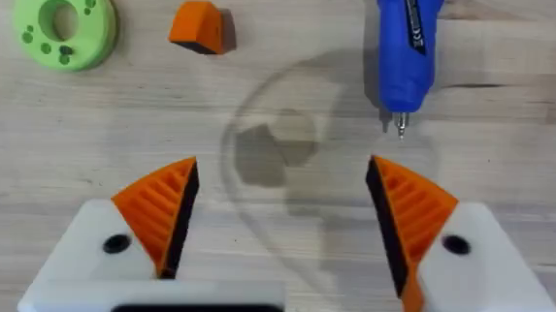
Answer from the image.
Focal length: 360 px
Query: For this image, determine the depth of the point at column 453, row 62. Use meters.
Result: The depth is 0.326 meters.
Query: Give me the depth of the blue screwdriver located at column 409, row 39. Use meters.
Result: The blue screwdriver located at column 409, row 39 sits about 0.281 meters away.
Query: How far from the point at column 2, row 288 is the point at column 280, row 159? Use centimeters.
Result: Roughly 33.8 centimeters in a straight line.
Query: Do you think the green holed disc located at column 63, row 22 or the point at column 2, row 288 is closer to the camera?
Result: It looks like the green holed disc located at column 63, row 22 is nearer.
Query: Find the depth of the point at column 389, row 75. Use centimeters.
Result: That's 29.1 centimeters.
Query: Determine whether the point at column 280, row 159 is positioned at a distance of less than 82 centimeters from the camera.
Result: Yes.
